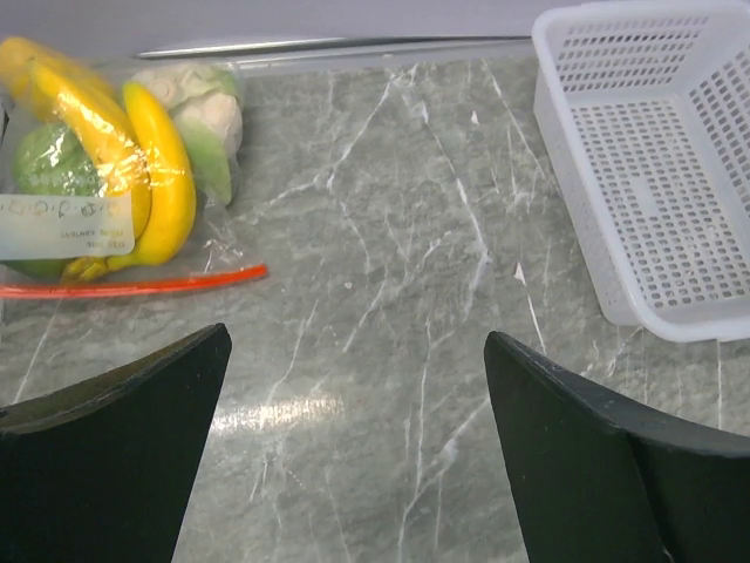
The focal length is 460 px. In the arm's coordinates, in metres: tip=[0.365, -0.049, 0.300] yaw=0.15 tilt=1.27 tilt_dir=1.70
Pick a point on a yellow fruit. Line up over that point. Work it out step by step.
Yellow fruit: pixel (19, 53)
Going straight down, the gripper lands at: (345, 422)
Gap right in the image ≈ -0.285 m
Gap up in the image ≈ 0.282 m
Image right, in the arm's axes = (cos(yaw), sin(yaw)) = (cos(0.15), sin(0.15)) = (0.989, 0.149)
Image up, in the arm's axes = (-sin(yaw), cos(yaw)) = (-0.149, 0.989)
Move = gap right × image right + gap up × image up = -0.285 × (0.989, 0.149) + 0.282 × (-0.149, 0.989) = (-0.324, 0.236) m
Goal = tip + move = (0.365, -0.049) + (-0.324, 0.236) = (0.041, 0.187) m
Distance to move = √((-0.324)² + 0.236²) = 0.401 m
Lined up before the move (within 0.02 m)? 0.401 ≥ 0.02, so no
